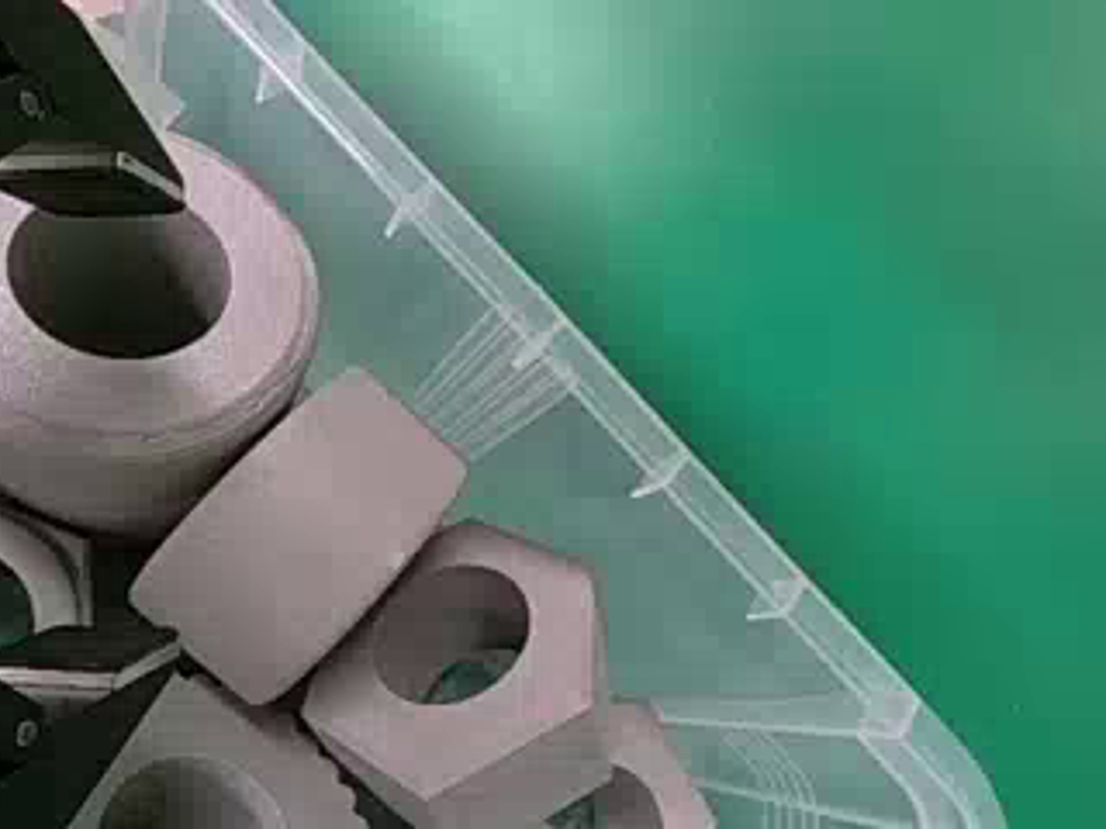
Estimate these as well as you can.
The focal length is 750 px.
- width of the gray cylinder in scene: 0.049 m
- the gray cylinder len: 0.084 m
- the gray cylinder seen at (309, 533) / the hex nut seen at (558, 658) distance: 0.080 m
